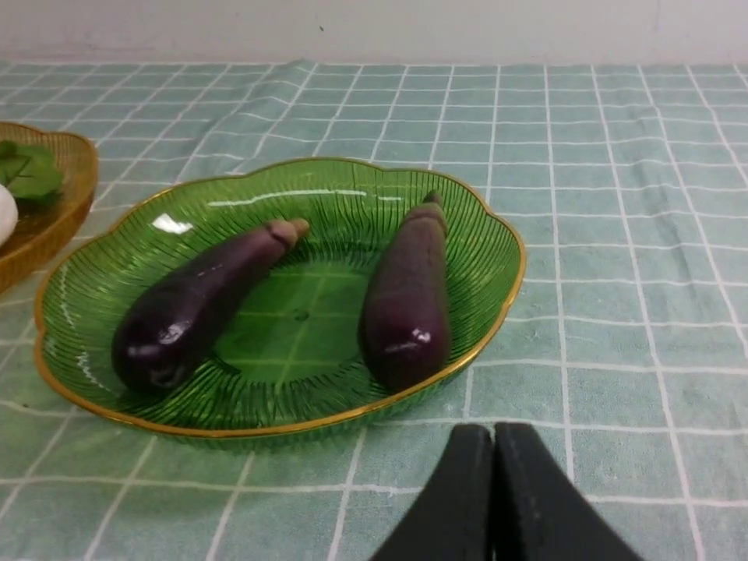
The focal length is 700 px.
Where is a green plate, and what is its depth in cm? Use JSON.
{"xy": [284, 388], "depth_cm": 35.2}
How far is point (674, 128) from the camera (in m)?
0.607
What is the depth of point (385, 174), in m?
0.475
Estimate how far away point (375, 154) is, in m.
0.577
